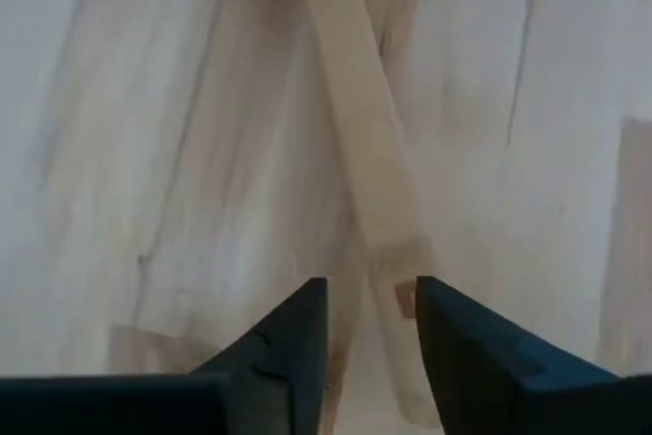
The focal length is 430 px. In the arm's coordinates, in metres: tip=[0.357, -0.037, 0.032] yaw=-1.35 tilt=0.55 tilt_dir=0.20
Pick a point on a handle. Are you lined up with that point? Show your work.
Handle: pixel (366, 178)
Spot straight below the gripper: (364, 300)
Gap right in the picture ≈ 0.001 m
Gap up in the picture ≈ 0.043 m
Picture right, in the arm's axes = (cos(yaw), sin(yaw)) = (cos(-1.35), sin(-1.35)) = (0.219, -0.976)
Picture up, in the arm's axes = (-sin(yaw), cos(yaw)) = (0.976, 0.219)
Move = gap right · picture right + gap up · picture up = 0.001 · (0.219, -0.976) + 0.043 · (0.976, 0.219) = (0.042, 0.008) m
New position = tip + move = (0.357, -0.037) + (0.042, 0.008) = (0.399, -0.029) m
Length of the move = √(0.042² + 0.008²) = 0.043 m
Lined up (within 0.02 m)? 0.043 ≥ 0.02, so no
